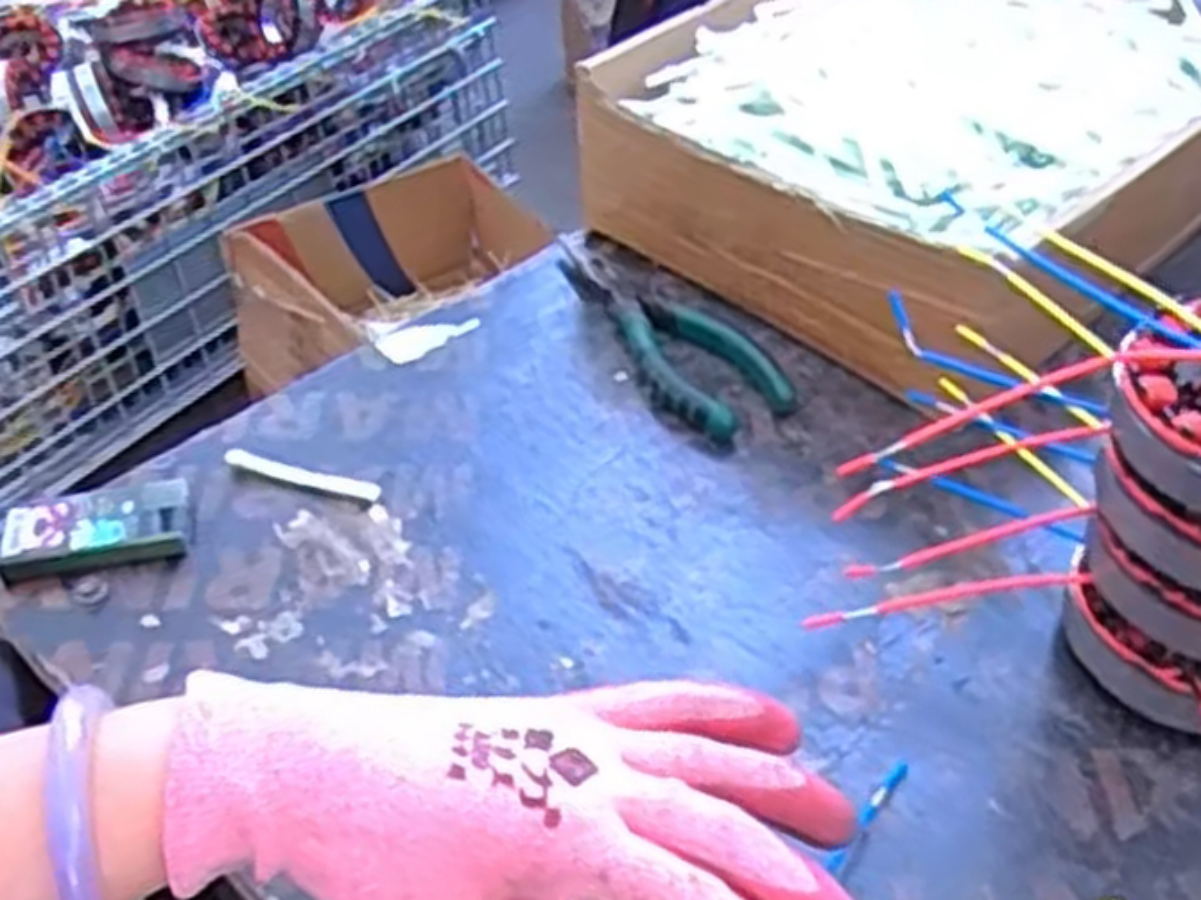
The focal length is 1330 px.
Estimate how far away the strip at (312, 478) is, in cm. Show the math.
Opposite edges: (223, 458), (381, 498)
True size across the line of sight ~ 6.7 cm
Size in pixels = sqrt((381 - 223)**2 + (498 - 458)**2) = 163 px
Distance from the camera = focal length * true size / size in pixels = 1330 * 6.7 / 163 = 54.7 cm
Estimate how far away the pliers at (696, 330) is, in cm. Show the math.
Opposite edges: (562, 250), (796, 411)
True size across the line of sight ~ 13.2 cm
Size in pixels = sqrt((796 - 562)**2 + (411 - 250)**2) = 284 px
Distance from the camera = focal length * true size / size in pixels = 1330 * 13.2 / 284 = 61.8 cm
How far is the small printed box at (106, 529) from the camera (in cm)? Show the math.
Opposite edges: (0, 546), (190, 515)
True size across the line of sight ~ 7.5 cm
Size in pixels = sqrt((190 - 0)**2 + (546 - 515)**2) = 193 px
Distance from the camera = focal length * true size / size in pixels = 1330 * 7.5 / 193 = 51.7 cm
